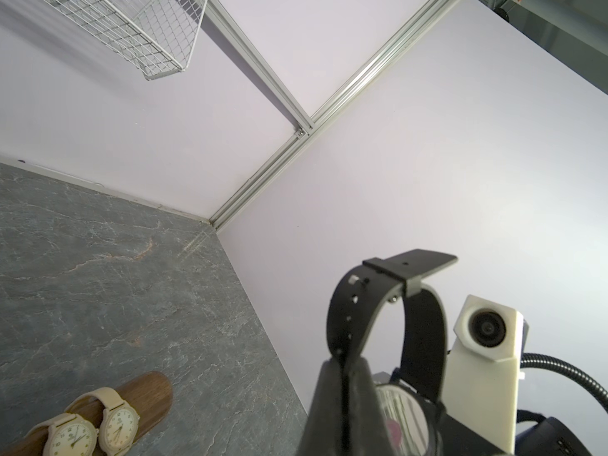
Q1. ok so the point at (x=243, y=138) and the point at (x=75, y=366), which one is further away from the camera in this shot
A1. The point at (x=243, y=138).

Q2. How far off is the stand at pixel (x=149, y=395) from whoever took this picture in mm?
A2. 316 millimetres.

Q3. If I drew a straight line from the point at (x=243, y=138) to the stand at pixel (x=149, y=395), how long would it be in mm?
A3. 569 millimetres.

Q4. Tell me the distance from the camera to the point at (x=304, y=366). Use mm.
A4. 673 millimetres.

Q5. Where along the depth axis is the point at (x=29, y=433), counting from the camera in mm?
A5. 248 millimetres.

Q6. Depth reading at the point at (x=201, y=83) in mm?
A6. 584 millimetres.

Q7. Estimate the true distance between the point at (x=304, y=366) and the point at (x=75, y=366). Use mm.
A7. 434 millimetres.

